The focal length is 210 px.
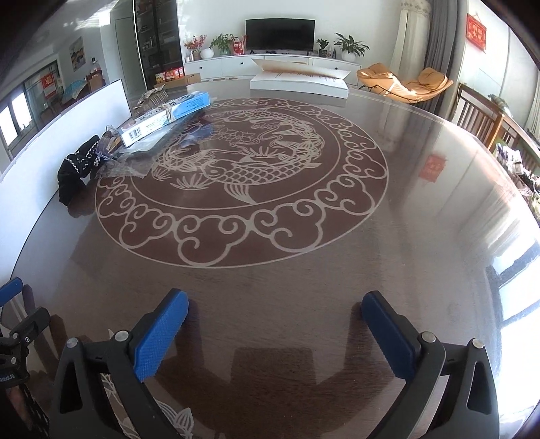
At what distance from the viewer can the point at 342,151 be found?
21.0 cm

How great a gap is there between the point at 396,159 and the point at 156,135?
310 mm

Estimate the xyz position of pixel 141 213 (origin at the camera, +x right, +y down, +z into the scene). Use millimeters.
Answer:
(-116, -16, 157)

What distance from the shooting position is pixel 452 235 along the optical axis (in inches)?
5.60

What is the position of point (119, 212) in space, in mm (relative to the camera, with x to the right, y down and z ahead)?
(-146, -19, 159)

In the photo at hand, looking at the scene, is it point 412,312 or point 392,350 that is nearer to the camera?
point 392,350

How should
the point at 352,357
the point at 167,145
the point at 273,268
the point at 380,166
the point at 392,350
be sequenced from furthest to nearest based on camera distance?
the point at 167,145
the point at 380,166
the point at 273,268
the point at 352,357
the point at 392,350

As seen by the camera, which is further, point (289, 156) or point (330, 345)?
point (289, 156)

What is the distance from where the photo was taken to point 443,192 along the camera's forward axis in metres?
0.179

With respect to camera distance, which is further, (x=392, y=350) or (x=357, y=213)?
(x=357, y=213)

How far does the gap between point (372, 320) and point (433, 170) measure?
231 millimetres

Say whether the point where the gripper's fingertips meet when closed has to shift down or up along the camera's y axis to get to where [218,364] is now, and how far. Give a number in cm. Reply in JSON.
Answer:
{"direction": "down", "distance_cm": 3.4}

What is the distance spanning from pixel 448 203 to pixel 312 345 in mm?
207

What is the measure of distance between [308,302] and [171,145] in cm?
24.2

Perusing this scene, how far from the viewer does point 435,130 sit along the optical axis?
0.303 m

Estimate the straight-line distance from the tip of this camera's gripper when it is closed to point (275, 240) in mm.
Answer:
32

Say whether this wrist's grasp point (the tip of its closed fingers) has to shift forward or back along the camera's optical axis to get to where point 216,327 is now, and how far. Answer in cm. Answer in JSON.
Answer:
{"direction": "back", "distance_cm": 2.4}

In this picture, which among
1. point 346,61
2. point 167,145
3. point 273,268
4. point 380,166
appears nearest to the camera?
point 273,268

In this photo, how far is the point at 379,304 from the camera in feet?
0.295

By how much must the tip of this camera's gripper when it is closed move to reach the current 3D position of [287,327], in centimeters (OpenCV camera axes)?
(0.7, 1.6, -2.3)

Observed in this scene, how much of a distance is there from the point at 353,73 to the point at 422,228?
2785mm

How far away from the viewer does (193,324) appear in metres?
0.105

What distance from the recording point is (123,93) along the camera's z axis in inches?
11.10

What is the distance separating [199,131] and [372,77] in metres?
1.868

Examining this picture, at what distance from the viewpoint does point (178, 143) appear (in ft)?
0.748

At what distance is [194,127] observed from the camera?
0.254 meters

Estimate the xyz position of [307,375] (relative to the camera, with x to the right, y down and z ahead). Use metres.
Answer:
(0.018, 0.075, 0.089)
